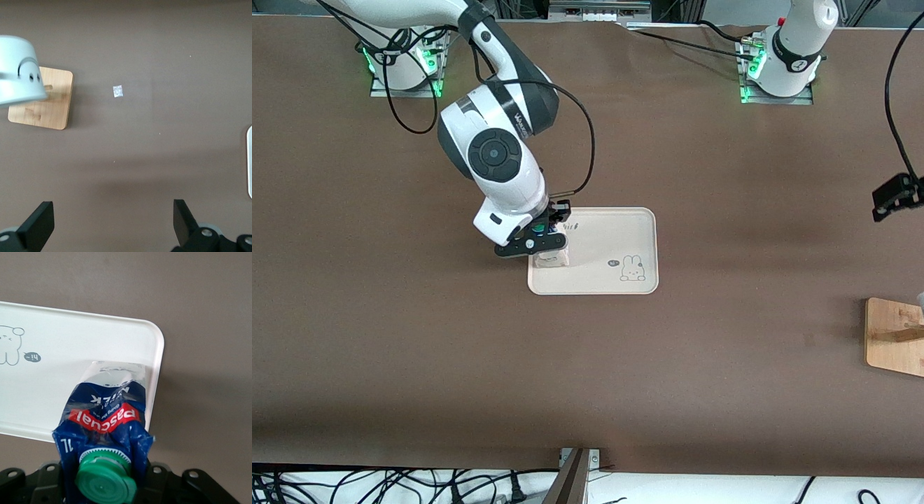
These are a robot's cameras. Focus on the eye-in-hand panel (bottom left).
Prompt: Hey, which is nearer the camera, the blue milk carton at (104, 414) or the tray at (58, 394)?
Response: blue milk carton

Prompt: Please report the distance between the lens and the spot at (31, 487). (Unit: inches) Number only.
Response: 4.1

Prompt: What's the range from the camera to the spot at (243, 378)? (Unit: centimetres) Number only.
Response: 31.5

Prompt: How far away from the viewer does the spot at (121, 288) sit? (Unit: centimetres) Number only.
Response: 29.5

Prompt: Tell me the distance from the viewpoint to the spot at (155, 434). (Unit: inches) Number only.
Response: 13.6

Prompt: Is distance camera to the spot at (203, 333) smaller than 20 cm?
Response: no

